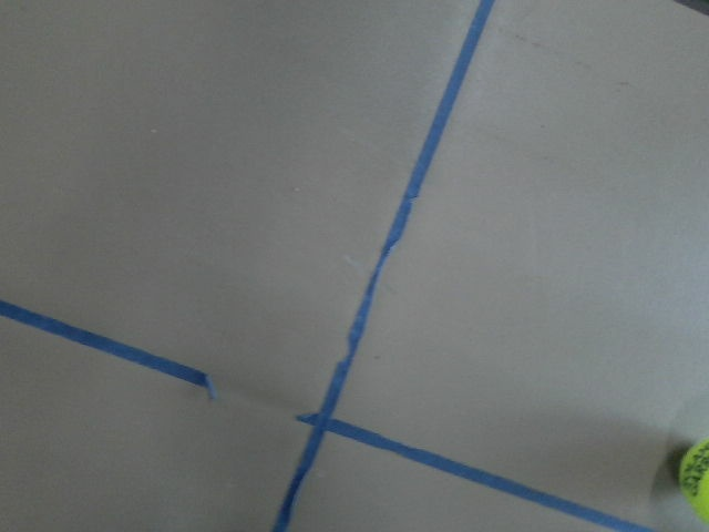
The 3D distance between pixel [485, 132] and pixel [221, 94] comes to 19.9 centimeters.
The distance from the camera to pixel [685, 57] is 40.6 centimeters.
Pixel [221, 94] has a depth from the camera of 37.3 centimeters.
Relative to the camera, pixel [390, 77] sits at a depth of 38.4 centimeters.
